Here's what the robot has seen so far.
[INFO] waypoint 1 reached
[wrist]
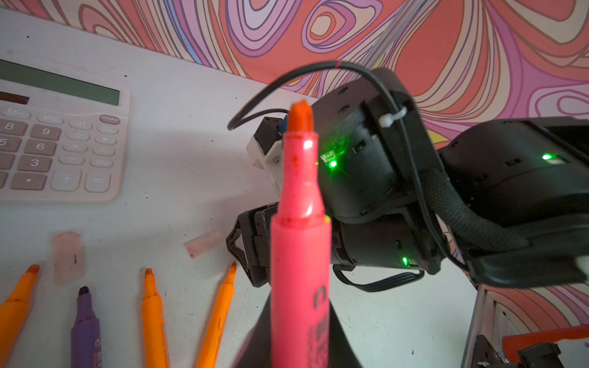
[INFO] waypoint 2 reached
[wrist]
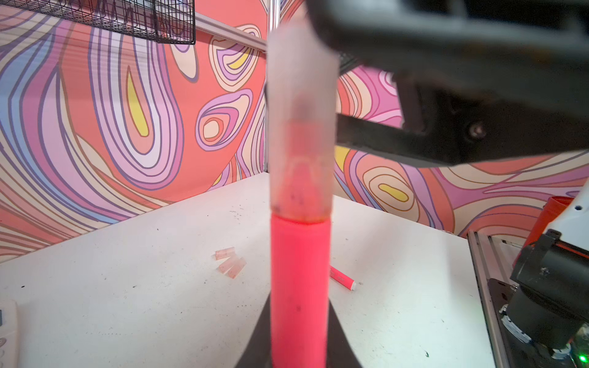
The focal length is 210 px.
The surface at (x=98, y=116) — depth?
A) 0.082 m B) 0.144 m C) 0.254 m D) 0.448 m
D
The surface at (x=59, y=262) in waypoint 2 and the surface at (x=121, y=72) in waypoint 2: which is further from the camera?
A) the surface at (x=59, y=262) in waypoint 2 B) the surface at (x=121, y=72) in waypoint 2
B
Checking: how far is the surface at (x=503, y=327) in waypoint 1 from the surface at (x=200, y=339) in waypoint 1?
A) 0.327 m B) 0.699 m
B
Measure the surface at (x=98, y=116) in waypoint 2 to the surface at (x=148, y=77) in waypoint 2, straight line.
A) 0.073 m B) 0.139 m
B
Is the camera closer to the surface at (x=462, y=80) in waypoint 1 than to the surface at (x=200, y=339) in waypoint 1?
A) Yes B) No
B
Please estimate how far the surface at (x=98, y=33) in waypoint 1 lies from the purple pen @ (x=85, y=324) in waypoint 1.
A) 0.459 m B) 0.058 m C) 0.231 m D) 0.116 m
A
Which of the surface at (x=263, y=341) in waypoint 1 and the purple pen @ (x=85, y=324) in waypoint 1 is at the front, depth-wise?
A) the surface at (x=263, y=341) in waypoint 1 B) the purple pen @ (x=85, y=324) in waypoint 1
A
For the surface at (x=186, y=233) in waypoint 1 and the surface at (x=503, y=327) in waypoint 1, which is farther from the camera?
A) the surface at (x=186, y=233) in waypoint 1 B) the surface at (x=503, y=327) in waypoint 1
B
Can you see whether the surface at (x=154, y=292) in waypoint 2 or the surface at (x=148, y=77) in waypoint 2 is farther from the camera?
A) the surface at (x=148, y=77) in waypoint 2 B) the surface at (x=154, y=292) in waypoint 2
A
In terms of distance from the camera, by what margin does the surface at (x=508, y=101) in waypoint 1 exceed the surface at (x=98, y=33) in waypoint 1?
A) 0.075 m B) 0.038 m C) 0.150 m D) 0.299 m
C
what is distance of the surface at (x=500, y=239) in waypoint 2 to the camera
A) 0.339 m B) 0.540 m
B
